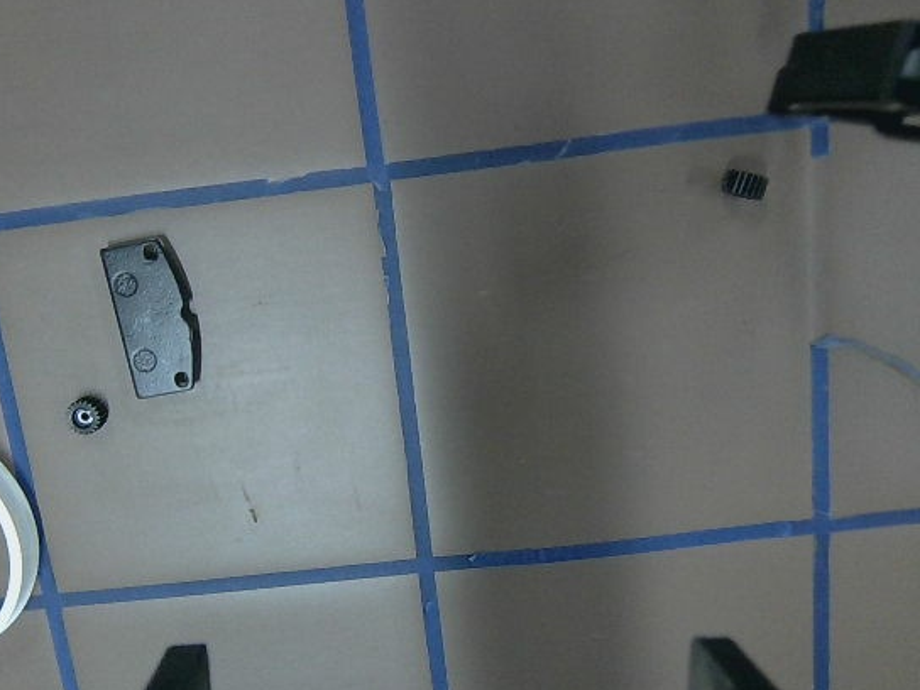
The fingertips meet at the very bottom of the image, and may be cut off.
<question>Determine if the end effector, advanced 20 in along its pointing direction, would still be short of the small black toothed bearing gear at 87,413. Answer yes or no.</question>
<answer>no</answer>
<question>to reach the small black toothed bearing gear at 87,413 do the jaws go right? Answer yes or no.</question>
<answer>no</answer>
